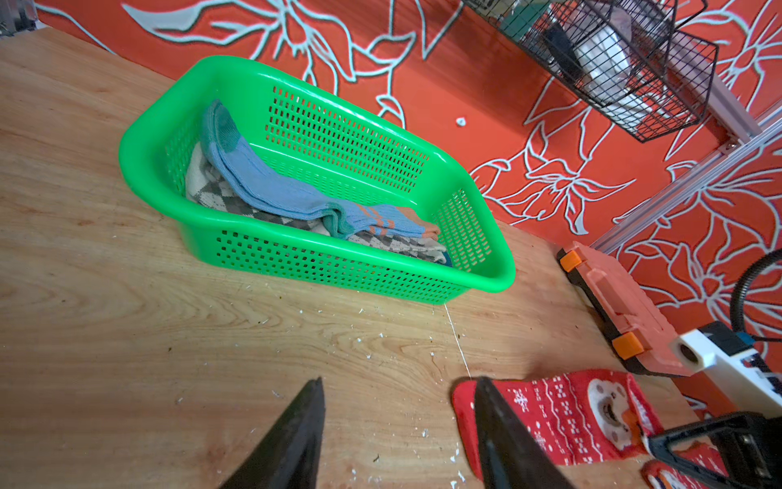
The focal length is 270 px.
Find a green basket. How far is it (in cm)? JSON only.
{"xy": [330, 145], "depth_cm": 40.5}
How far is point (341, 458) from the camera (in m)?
0.206
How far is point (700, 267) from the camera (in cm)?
59.9
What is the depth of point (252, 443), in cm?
18.7
